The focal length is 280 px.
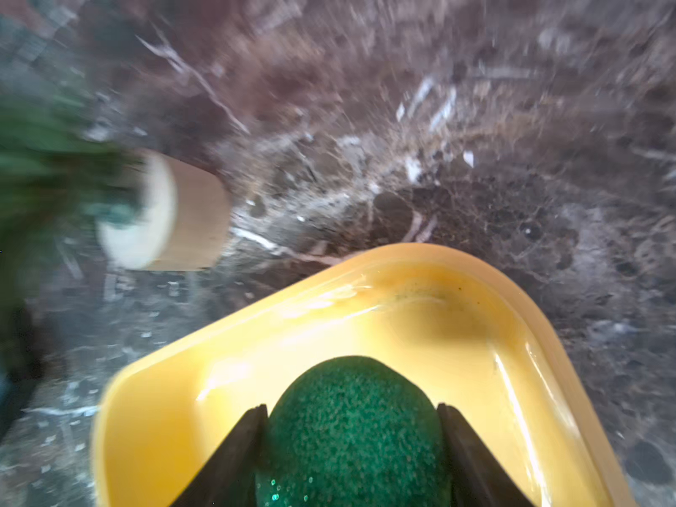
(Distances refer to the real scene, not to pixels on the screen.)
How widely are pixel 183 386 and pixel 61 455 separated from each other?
0.227 meters

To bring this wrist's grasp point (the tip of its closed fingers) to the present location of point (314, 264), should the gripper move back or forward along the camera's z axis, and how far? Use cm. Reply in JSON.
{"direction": "forward", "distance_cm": 9.8}

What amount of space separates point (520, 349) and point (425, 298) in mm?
51

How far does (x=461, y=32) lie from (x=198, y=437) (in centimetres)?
29.6

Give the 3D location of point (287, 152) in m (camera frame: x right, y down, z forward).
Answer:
(-0.036, -0.067, 0.207)

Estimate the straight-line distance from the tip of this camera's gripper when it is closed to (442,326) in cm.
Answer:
8.2

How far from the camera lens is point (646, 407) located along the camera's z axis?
0.120 metres

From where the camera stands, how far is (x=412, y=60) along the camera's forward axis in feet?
0.573

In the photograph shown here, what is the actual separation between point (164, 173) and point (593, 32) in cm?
24.6

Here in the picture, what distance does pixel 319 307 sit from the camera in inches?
6.99

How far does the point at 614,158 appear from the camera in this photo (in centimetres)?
13.2

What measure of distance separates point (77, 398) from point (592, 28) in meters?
0.479

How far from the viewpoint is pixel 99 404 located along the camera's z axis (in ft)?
0.901

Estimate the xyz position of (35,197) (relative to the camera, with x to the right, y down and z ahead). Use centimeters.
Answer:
(-14.4, -2.5, 14.1)

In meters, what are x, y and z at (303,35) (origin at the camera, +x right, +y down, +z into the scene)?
(-0.024, -0.146, 0.208)

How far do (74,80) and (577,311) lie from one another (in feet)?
1.621

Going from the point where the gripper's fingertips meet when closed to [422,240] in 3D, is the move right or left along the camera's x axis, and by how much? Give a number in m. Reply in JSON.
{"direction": "right", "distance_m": 0.046}

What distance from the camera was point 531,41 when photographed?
0.150 m

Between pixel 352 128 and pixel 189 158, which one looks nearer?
pixel 352 128

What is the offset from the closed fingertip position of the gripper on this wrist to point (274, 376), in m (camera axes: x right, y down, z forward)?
(-0.046, 0.025, 0.098)

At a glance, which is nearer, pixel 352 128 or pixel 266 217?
pixel 352 128

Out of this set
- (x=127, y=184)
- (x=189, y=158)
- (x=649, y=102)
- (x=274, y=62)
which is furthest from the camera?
(x=189, y=158)

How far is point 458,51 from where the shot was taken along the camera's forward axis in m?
0.164

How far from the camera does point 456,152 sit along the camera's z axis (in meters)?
0.161

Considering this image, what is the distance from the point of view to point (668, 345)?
0.390 ft

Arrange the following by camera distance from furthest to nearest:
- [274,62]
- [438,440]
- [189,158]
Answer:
[189,158], [274,62], [438,440]

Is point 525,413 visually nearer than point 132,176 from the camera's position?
Yes
